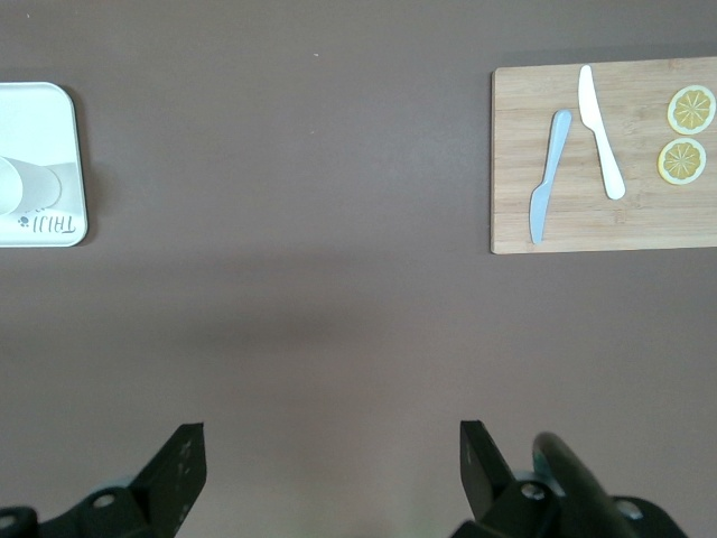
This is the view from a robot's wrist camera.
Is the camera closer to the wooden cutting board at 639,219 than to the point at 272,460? Yep.
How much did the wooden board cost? Can't tell from the photo.
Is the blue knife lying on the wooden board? Yes, the blue knife is on the wooden board.
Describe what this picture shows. A robot's black gripper is over a grey surface with a wooden board holding two knives and two lemon slices on the right, and a white tray with a white cup on the left.
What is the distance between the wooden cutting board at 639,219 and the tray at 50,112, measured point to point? Just about 31.7 inches.
